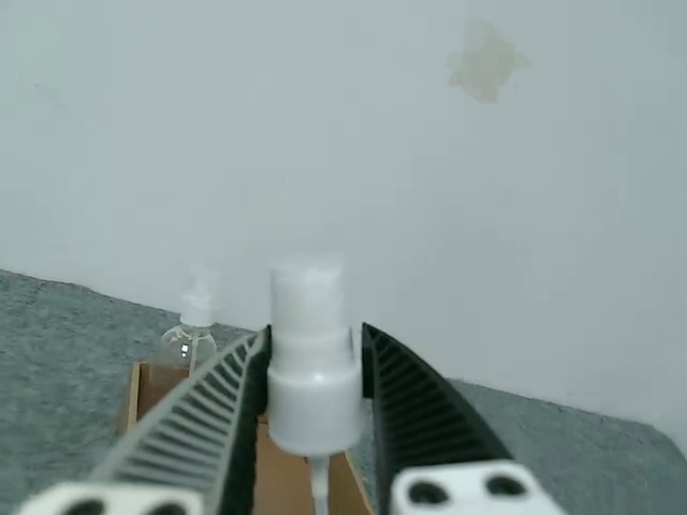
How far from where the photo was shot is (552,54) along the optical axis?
492mm

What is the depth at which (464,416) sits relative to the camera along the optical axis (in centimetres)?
8.9

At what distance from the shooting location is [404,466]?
81mm

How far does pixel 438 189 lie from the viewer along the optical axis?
538 mm

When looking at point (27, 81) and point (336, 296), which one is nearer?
point (336, 296)

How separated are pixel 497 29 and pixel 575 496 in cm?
50.3

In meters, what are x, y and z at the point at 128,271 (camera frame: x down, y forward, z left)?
(0.012, 0.548, 0.242)

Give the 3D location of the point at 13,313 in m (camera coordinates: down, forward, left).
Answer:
(0.050, 0.460, 0.313)

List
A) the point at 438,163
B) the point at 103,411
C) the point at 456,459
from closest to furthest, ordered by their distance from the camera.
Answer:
the point at 456,459 → the point at 103,411 → the point at 438,163

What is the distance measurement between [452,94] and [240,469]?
1.557 feet

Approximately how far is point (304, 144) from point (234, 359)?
0.418m

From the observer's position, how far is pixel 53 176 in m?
0.496

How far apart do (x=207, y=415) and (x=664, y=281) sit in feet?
2.276

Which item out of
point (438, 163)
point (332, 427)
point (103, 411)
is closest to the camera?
point (332, 427)

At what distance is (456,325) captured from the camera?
0.625 meters

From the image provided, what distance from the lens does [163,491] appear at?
0.073 m

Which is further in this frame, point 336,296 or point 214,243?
point 214,243

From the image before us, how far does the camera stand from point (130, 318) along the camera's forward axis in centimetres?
51.5

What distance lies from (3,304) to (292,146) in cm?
32.0

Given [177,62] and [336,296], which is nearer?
[336,296]

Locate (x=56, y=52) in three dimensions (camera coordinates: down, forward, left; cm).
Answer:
(-19.3, 44.7, 26.5)

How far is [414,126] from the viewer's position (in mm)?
505

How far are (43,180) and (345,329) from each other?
49.5cm
